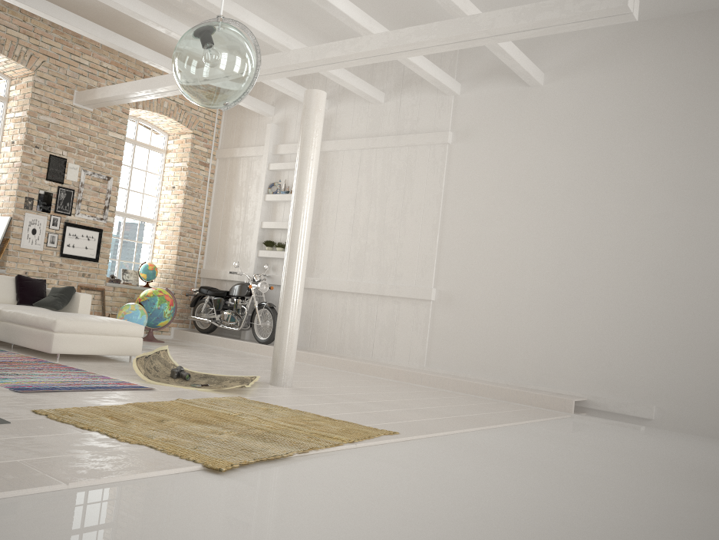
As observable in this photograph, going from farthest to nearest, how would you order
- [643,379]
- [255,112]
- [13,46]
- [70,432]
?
[255,112], [13,46], [643,379], [70,432]

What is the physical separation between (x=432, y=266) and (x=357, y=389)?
283 centimetres

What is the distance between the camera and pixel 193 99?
3867mm

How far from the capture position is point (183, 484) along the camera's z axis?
297 cm

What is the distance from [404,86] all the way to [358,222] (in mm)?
2157

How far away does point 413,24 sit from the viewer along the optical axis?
9.35 metres

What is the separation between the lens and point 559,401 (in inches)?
326

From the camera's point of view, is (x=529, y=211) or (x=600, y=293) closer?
(x=600, y=293)

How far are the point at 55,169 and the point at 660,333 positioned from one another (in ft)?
27.1

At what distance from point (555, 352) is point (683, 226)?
2.02 m

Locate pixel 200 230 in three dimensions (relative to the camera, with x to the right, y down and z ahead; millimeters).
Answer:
(-2892, -729, 12244)

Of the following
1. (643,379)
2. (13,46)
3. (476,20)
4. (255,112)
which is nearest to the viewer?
(476,20)

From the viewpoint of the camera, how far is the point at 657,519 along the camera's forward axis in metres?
3.76

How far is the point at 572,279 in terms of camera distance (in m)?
8.94

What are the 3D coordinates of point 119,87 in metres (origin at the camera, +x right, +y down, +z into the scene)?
(-3.37, -2.58, 9.25)

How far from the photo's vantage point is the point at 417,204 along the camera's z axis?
10.2 m

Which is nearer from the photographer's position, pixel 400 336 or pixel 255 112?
pixel 400 336

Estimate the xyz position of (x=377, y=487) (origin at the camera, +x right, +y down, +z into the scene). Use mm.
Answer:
(86, 1083, 3487)

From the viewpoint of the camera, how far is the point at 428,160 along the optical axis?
10165 millimetres

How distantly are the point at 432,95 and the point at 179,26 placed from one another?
12.5ft

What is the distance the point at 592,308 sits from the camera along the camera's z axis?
877 cm

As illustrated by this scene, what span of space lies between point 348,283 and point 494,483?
669 centimetres

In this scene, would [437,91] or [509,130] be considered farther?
[437,91]
